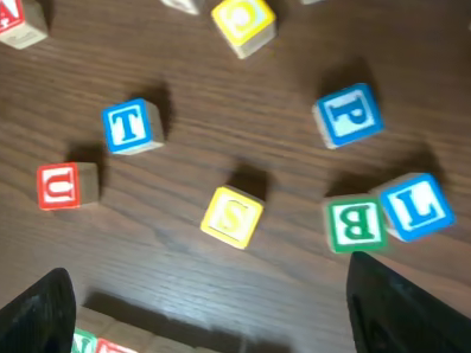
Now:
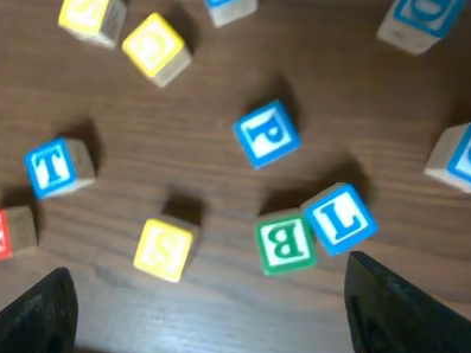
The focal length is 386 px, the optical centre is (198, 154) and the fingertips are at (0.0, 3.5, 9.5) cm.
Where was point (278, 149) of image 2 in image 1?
[360, 130]
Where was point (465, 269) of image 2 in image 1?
out of view
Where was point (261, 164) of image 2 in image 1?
[340, 143]
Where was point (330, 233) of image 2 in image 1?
[404, 220]
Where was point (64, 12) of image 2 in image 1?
out of view
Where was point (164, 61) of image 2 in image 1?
[252, 32]
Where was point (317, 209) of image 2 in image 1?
[393, 194]
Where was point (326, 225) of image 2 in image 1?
[401, 211]
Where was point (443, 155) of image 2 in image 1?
out of view
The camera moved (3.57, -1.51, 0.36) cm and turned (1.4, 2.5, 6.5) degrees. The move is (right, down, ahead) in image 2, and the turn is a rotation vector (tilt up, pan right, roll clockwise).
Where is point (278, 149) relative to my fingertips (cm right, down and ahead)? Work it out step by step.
Same point in image 1: (360, 130)
Lens distortion: small
Corrected for the turn = (360, 130) rotated by (-1.4, -2.5, -6.5) degrees = (337, 123)
Parallax in x = 337 - 278 = 59 px
Pixels from centre = 337 - 198 = 139 px
Depth = (focal length × move right - pixels from centre × move ahead) / parallax = (386 × 3.57 - 139 × 0.36) / 59 = (1378.02 - 50.04) / 59 = 1327.98 / 59 = 22.5 cm
Right of the camera = (x - centre x) × depth / focal length = (278 - 198) × 22.5 / 386 = 4.7 cm
Down from the camera = (y - centre y) × depth / focal length = (149 - 154) × 22.5 / 386 = -0.3 cm
From the fingertips = (right, down, depth) - fingertips = (4.7, -0.3, 22.5) - (0.0, 3.5, 9.5) = (4.7, -3.8, 13.0) cm
Would closing now pinch that exact spot? no
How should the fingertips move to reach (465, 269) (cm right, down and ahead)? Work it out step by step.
Same point in image 1: out of view, so can't triangulate
Depth by eye ≈ 22.8 cm
Right of the camera ≈ 16.0 cm
Down from the camera ≈ 6.9 cm
From the fingertips = (right, down, depth) - fingertips = (16.0, 6.9, 22.8) - (0.0, 3.5, 9.5) = (16.0, 3.4, 13.3) cm
Would closing now pinch that exact spot? no
